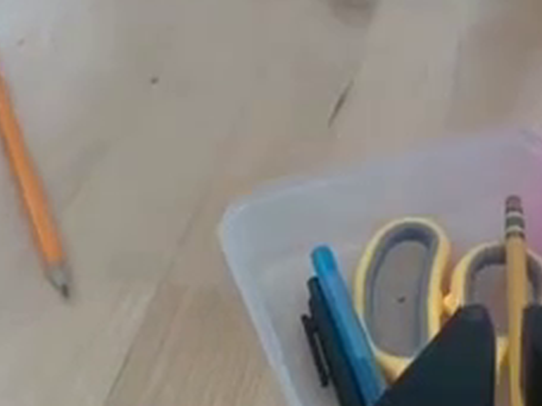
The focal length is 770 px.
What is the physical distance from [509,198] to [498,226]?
1.3 centimetres

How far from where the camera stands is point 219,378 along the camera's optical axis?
271 millimetres

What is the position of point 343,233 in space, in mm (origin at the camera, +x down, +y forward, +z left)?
(12, 302, -29)

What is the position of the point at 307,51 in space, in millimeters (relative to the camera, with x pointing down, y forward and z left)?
(-78, 406, -21)

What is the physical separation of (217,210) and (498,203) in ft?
0.38

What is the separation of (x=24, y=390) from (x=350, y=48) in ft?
0.76

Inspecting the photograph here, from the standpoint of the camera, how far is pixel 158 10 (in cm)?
43.1

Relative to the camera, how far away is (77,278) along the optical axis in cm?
30.3

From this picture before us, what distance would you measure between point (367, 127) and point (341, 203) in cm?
7.7

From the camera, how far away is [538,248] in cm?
29.5

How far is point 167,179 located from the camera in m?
0.34

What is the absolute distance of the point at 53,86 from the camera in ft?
1.26

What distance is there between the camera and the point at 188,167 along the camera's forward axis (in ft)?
1.13

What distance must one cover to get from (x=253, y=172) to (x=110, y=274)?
7.5cm

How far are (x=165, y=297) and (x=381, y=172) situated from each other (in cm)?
9.2

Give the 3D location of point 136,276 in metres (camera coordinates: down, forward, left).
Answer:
(0.027, 0.303, 0.048)

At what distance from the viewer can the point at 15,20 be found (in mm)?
423

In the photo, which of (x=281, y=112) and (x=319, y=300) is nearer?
(x=319, y=300)

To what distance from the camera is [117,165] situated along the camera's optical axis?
1.136ft
